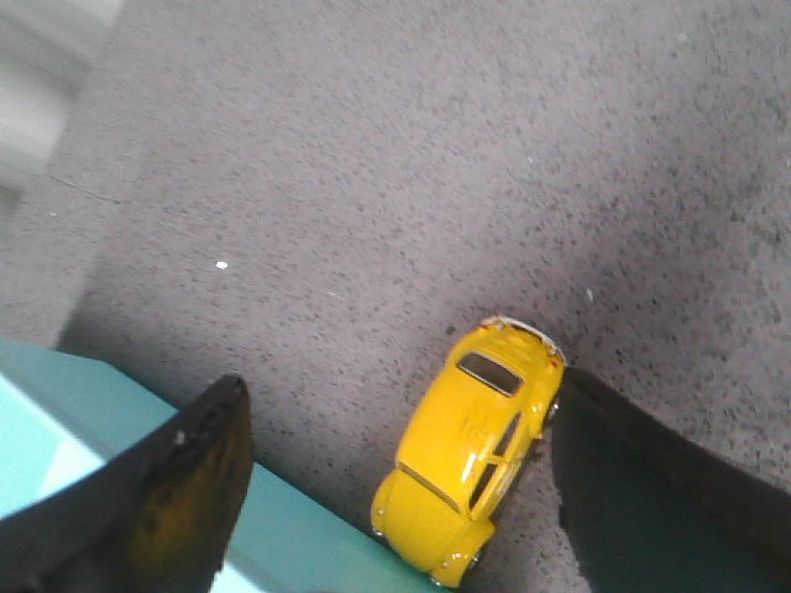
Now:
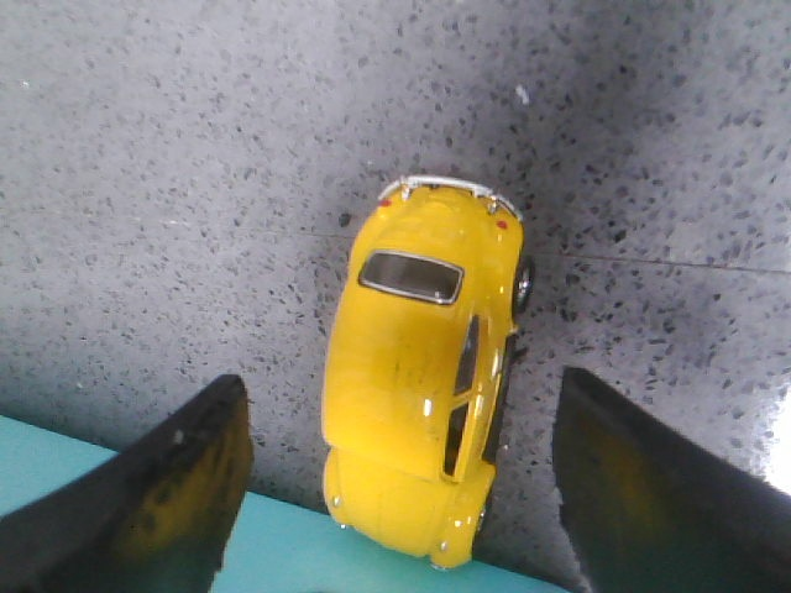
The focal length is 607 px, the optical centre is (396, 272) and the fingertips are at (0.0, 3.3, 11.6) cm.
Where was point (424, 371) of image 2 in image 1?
[480, 430]
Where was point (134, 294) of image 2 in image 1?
[283, 331]
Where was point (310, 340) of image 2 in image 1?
[395, 401]
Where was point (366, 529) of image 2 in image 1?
[395, 537]
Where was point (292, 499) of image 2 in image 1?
[337, 513]
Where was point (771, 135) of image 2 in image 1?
[730, 368]
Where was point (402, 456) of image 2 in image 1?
[445, 483]
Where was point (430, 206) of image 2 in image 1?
[513, 338]
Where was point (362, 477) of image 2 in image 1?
[409, 495]
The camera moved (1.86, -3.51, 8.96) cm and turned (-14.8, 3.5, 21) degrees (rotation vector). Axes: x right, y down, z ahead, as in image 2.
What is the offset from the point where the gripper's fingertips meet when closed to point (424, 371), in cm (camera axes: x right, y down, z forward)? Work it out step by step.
Match in image 1: (480, 430)
Lens distortion: small
Without the rotation = (480, 430) rotated by (14.8, -3.5, -21) degrees = (463, 240)
Parallax in y = 240 - 371 = -131 px
Pixels from centre = 240 - 272 = -32 px
Depth = (focal length * move down - pixels from centre * move ahead) / parallax = (607 * (-3.51) - (-32) * 8.96) / (-131) = (-2130.57 - (-286.72)) / (-131) = -1843.85 / (-131) = 14.1 cm
Right of the camera = (x - centre x) * depth / focal length = (424 - 396) * 14.1 / 607 = 0.7 cm
Down from the camera = (y - centre y) * depth / focal length = (371 - 272) * 14.1 / 607 = 2.3 cm
Offset = (right, down, depth) - fingertips = (0.7, 2.3, 14.1) - (0.0, 3.3, 11.6) = (0.7, -1.0, 2.5) cm
Between the fingers? no
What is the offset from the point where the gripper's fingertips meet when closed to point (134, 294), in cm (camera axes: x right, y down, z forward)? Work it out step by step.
Match in image 1: (283, 331)
Lens distortion: small
Without the rotation = (283, 331) rotated by (14.8, -3.5, -21) degrees = (245, 221)
Parallax in x = 245 - 134 = 111 px
Pixels from centre = 245 - 396 = -151 px
Depth = (focal length * move right - pixels from centre * move ahead) / parallax = (607 * 1.86 - (-151) * 8.96) / 111 = (1129.02 - (-1352.96)) / 111 = 2481.98 / 111 = 22.4 cm
Right of the camera = (x - centre x) * depth / focal length = (134 - 396) * 22.4 / 607 = -9.7 cm
Down from the camera = (y - centre y) * depth / focal length = (294 - 272) * 22.4 / 607 = 0.8 cm
Offset = (right, down, depth) - fingertips = (-9.7, 0.8, 22.4) - (0.0, 3.3, 11.6) = (-9.7, -2.5, 10.8) cm
Between the fingers? no
